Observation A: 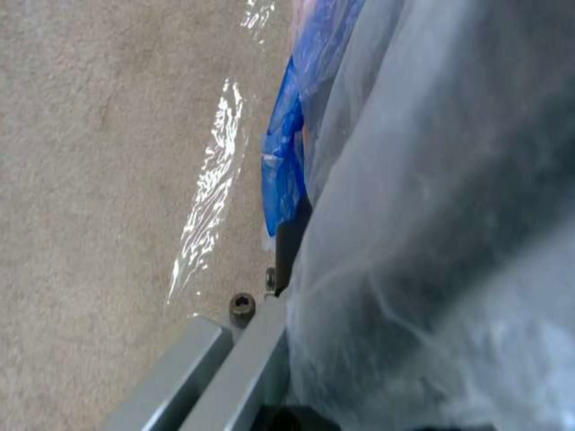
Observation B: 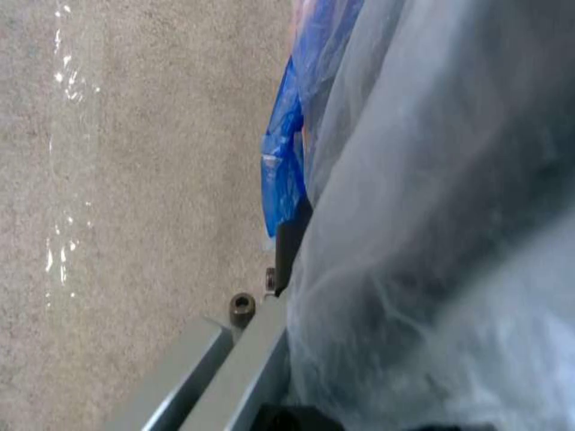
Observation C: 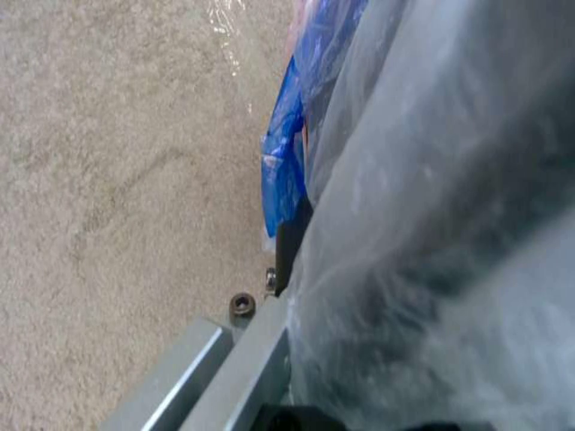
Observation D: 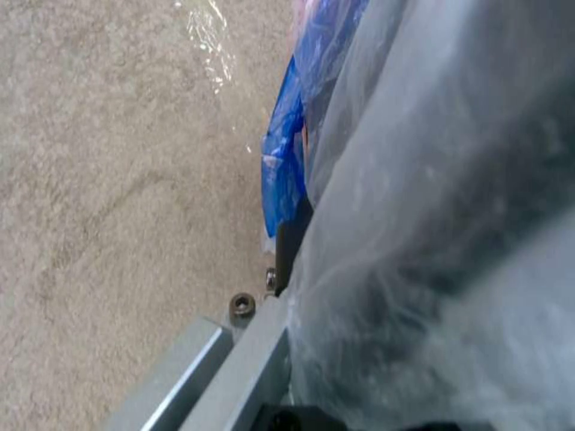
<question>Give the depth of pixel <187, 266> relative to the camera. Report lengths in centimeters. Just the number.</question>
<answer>29.6</answer>
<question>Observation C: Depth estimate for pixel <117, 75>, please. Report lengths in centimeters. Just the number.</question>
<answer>31.0</answer>
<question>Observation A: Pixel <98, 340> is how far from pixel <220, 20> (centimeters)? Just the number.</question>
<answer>30.7</answer>
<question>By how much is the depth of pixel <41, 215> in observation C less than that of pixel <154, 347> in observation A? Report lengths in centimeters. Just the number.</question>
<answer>4.9</answer>
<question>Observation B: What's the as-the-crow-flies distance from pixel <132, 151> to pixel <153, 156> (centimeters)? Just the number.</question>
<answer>2.2</answer>
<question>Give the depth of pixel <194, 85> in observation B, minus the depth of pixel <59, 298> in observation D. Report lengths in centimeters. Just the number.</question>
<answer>5.9</answer>
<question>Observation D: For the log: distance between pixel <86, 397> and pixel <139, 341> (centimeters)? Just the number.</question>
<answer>5.6</answer>
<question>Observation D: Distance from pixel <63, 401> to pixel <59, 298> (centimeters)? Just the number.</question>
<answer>6.9</answer>
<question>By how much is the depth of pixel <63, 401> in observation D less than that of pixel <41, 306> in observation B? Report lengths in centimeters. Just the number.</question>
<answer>5.4</answer>
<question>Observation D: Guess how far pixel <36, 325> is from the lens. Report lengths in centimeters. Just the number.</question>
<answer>26.1</answer>
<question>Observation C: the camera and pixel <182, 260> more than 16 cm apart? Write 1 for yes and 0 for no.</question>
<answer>1</answer>
